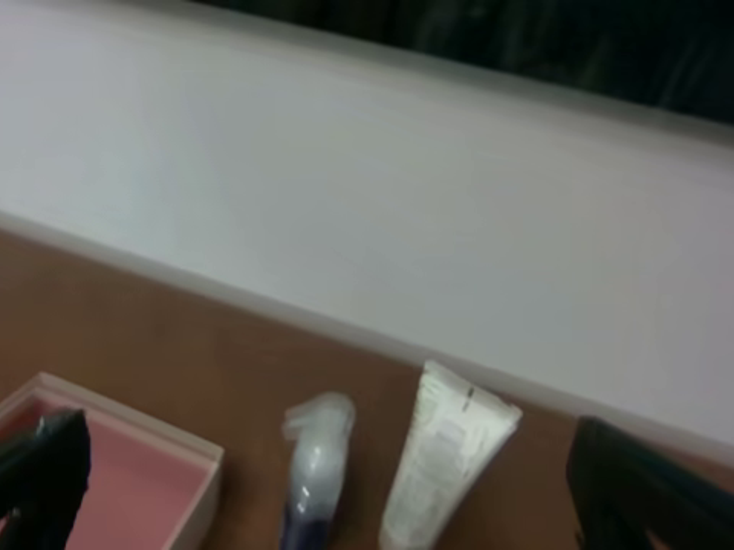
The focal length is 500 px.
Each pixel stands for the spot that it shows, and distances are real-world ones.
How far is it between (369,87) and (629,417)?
0.566m

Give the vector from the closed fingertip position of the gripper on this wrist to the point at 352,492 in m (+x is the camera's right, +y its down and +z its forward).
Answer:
(-0.007, 0.192, 0.420)

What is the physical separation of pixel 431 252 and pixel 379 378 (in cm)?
18.0

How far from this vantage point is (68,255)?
730 mm

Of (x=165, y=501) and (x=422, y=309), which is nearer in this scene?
(x=165, y=501)

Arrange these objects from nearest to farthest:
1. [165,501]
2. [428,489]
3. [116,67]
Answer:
[428,489], [165,501], [116,67]

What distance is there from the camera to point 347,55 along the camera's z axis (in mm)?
567

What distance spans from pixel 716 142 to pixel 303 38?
0.462 meters

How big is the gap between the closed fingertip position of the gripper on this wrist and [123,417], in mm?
395

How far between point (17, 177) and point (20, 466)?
33.70 inches

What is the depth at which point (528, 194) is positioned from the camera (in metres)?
0.597

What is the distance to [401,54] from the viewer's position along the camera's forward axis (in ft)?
1.908

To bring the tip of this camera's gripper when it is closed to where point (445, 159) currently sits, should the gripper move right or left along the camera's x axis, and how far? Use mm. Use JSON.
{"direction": "right", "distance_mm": 100}

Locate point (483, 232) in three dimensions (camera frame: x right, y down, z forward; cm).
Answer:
(14.3, -5.2, 63.0)

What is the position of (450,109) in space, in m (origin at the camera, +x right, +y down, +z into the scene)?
(0.093, -0.187, 0.567)

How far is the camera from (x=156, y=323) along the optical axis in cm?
65.5

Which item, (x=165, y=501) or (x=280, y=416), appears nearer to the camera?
(x=165, y=501)

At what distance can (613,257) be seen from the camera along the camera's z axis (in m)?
0.613

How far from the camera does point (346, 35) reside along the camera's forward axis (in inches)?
23.44

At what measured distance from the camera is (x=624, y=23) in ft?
1.767

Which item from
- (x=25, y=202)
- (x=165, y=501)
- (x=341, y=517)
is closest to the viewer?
(x=165, y=501)

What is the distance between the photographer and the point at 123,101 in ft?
2.095

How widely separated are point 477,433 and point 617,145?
14.30 inches

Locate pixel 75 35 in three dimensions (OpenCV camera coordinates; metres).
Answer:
(-0.378, -0.312, 0.607)

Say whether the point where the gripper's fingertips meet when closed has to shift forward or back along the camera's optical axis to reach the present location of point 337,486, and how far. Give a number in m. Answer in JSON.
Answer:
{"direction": "forward", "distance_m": 0.306}

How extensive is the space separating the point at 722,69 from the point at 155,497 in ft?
2.333

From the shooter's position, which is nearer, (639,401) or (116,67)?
(116,67)
